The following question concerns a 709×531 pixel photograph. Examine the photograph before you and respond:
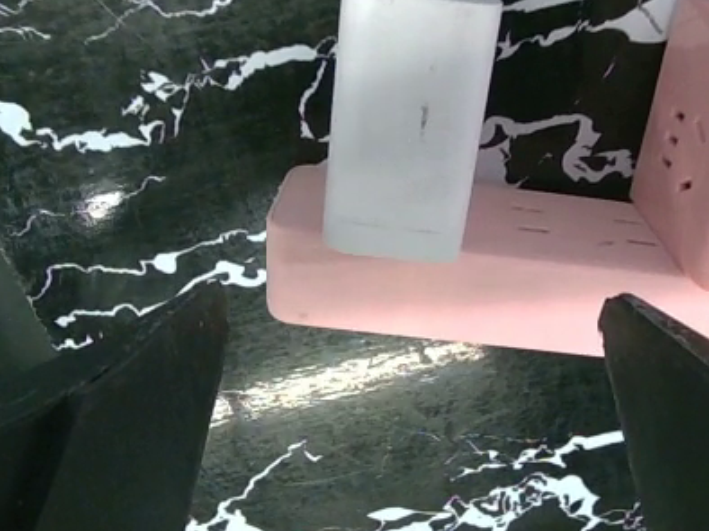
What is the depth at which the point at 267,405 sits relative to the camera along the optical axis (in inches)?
9.50

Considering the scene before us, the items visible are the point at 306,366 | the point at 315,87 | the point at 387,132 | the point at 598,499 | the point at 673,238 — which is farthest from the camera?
the point at 598,499

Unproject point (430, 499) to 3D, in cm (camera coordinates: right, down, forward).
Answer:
(2.8, 8.5, 26.1)

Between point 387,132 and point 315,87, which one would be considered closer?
point 387,132

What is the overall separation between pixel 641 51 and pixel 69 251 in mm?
173

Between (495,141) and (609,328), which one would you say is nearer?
(609,328)

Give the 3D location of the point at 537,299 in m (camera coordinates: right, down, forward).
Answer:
(0.043, 0.008, 0.163)

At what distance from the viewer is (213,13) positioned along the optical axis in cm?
18.0

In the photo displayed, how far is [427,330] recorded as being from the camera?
0.171 metres

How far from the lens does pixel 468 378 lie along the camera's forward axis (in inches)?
9.25

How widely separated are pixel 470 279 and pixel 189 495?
7.4 cm

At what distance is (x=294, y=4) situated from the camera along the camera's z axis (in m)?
0.179

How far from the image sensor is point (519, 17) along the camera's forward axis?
178 mm

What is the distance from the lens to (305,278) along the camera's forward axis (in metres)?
0.166

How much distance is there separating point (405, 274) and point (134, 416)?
75 mm

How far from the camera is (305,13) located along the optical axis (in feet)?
0.589

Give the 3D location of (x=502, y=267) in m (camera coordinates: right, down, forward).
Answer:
(0.034, 0.000, 0.159)

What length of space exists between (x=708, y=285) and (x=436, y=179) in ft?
0.225

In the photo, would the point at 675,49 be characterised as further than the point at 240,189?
No

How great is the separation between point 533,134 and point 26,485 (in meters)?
0.156

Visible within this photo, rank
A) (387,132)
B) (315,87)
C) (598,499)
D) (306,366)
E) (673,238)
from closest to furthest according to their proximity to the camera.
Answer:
(387,132)
(673,238)
(315,87)
(306,366)
(598,499)

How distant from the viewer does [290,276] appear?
0.546 ft

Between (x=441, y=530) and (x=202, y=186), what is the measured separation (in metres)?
0.158
